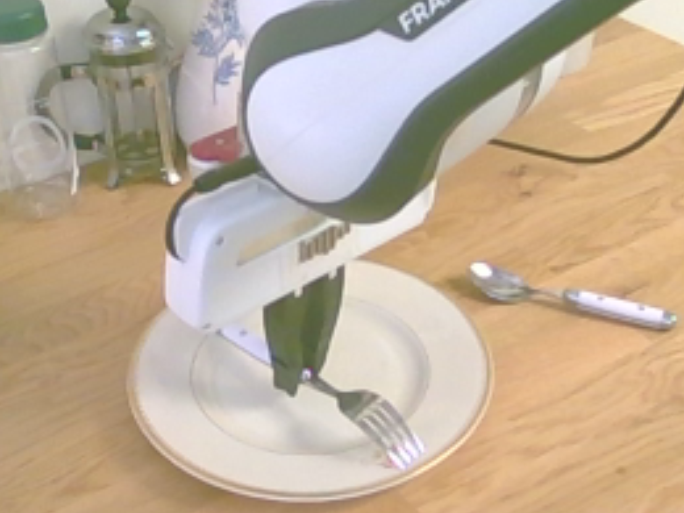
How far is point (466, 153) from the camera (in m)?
0.47
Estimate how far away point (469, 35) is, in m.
0.38
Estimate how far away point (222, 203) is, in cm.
57.4
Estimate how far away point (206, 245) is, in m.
0.56
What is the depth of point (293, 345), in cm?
67.6
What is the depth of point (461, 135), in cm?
44.4
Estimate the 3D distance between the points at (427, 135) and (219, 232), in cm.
18.6
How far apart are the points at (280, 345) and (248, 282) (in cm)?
10.1
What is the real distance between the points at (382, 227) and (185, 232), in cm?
15.2
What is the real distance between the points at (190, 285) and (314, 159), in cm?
17.1
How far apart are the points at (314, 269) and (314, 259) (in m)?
0.008
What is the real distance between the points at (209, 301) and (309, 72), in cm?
20.0
